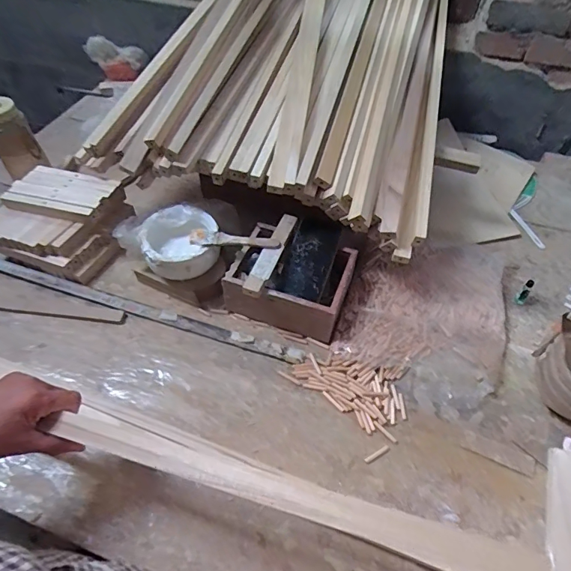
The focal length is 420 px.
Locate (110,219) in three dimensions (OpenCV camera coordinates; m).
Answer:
(-0.321, -0.120, 0.771)

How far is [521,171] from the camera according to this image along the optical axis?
0.964m

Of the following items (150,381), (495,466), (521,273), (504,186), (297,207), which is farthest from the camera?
(504,186)

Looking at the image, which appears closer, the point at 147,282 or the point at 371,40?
the point at 147,282

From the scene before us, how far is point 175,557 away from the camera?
510 mm

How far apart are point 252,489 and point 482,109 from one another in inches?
39.21

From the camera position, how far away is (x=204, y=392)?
63.7 cm

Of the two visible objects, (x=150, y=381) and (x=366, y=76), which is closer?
(x=150, y=381)

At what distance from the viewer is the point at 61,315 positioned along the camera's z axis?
2.339 ft

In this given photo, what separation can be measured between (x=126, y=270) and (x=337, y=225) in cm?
39.0

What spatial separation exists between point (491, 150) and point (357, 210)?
0.587m

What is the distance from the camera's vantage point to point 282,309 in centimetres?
67.0

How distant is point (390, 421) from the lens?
0.608 m

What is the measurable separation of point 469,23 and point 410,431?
0.943 m

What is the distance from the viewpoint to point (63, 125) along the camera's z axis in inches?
41.70

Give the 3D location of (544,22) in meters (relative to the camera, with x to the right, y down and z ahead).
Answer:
(0.530, -0.538, 0.860)

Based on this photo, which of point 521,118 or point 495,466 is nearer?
point 495,466

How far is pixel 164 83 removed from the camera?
0.733m

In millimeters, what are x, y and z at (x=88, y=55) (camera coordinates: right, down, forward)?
(-519, -608, 1110)

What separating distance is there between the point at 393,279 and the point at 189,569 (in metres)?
0.521

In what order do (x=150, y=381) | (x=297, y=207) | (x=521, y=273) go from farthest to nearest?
(x=521, y=273), (x=297, y=207), (x=150, y=381)

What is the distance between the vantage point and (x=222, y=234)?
2.212ft

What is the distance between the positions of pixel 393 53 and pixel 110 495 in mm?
888
